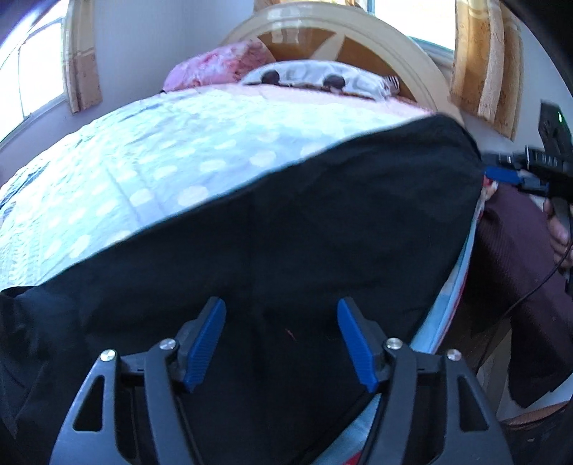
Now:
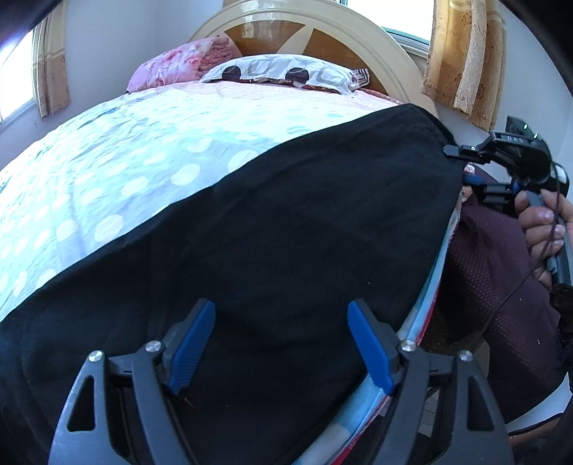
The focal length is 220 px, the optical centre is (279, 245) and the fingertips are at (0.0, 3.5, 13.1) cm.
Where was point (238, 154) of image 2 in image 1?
[307, 145]
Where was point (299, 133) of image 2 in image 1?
[355, 134]
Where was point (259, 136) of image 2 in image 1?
[321, 132]
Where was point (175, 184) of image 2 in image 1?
[255, 164]
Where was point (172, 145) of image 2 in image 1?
[238, 135]
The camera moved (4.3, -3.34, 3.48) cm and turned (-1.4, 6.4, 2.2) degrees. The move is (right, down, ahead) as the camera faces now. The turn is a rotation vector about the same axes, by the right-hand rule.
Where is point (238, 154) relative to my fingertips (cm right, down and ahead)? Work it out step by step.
Same point in image 1: (307, 145)
Lens distortion: too large to triangulate
Depth by eye: about 20.6 cm
Right of the camera: about -4.1 cm
Down from the camera: about -9.1 cm
Offset = (right, down, depth) - fingertips = (-4.1, -9.1, 20.6) - (0.0, 3.5, 13.1) = (-4.1, -12.6, 7.5) cm
Between the fingers? no
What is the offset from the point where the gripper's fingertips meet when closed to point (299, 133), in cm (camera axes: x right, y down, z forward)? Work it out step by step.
Same point in image 1: (355, 134)
Lens distortion: too large to triangulate
Depth by eye: about 23.1 cm
Right of the camera: about 2.3 cm
Down from the camera: about -12.9 cm
Offset = (right, down, depth) - fingertips = (2.3, -12.9, 23.1) - (0.0, 3.5, 13.1) = (2.3, -16.4, 10.0) cm
Between the fingers? no
